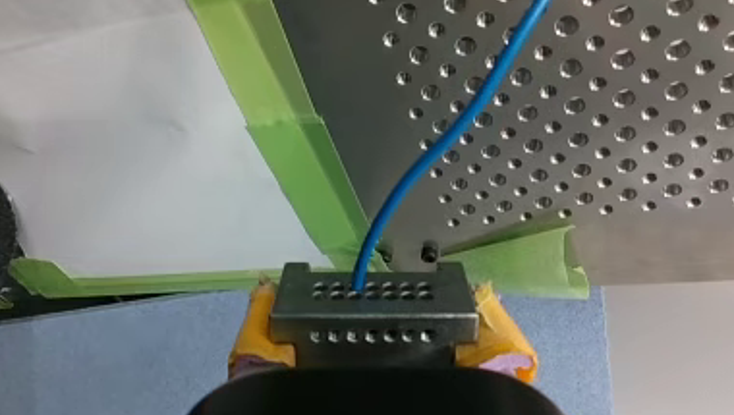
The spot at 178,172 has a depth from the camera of 35.4 centimeters.
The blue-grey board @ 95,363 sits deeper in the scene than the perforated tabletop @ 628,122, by 25.7 centimeters.
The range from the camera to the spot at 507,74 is 25.9 centimeters.
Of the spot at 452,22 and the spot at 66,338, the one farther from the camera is the spot at 66,338.
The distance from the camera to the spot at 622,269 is 34.4 centimeters.
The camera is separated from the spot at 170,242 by 41.7 centimeters.
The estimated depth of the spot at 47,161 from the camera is 37.6 centimeters.
